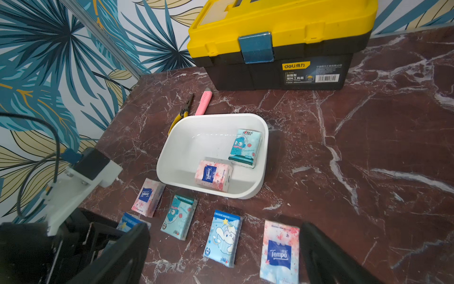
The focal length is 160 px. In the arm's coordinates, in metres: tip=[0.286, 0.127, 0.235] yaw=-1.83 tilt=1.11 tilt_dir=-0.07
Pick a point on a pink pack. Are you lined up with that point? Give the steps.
Pink pack: pixel (213, 175)
Where the gripper would land if it went straight down: (269, 249)
Error right in the picture ≈ -0.095 m
Error up in the picture ≈ 0.124 m
Picture right, in the arm's axes = (cos(yaw), sin(yaw)) = (cos(-1.83), sin(-1.83)) = (-0.256, -0.967)
Picture up, in the arm's axes = (-sin(yaw), cos(yaw)) = (0.967, -0.256)
Move = error right × picture right + error up × picture up = -0.095 × (-0.256, -0.967) + 0.124 × (0.967, -0.256) = (0.144, 0.060) m
Goal = tip + move = (0.286, 0.127) + (0.144, 0.060) = (0.430, 0.187) m
Distance to move = √(0.144² + 0.060²) = 0.156 m
Lined up (within 0.02 m)? 0.156 ≥ 0.02, so no
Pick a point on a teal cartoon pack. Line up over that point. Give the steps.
Teal cartoon pack: pixel (244, 147)
Where the gripper would land if it went straight down: (269, 249)
Error right in the picture ≈ -0.025 m
Error up in the picture ≈ 0.171 m
Picture right, in the arm's axes = (cos(yaw), sin(yaw)) = (cos(-1.83), sin(-1.83)) = (-0.256, -0.967)
Picture up, in the arm's axes = (-sin(yaw), cos(yaw)) = (0.967, -0.256)
Move = error right × picture right + error up × picture up = -0.025 × (-0.256, -0.967) + 0.171 × (0.967, -0.256) = (0.172, -0.020) m
Goal = tip + move = (0.286, 0.127) + (0.172, -0.020) = (0.458, 0.107) m
Distance to move = √(0.172² + (-0.020)²) = 0.173 m
Lined up already (within 0.02 m)? 0.173 ≥ 0.02, so no
